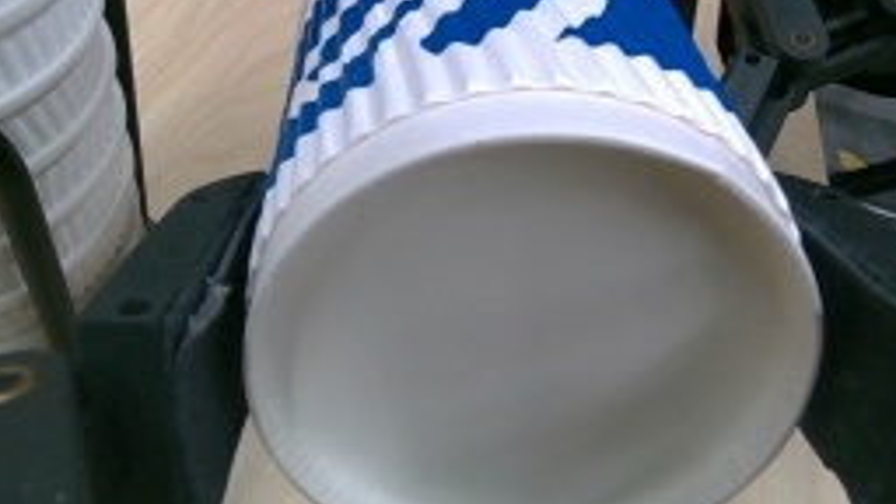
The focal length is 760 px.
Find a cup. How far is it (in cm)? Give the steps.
Position in the image: (533, 334)
Edge pixels: (264, 211), (785, 211)
Span in the image = 785 − 264 = 521 px
Real span ≈ 4.9 cm
Distance = focal length × real span ÷ span in the image = 760 × 4.9 ÷ 521 = 7.1 cm
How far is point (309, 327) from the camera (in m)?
0.08
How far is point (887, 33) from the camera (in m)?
0.15
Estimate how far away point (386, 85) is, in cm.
7.2
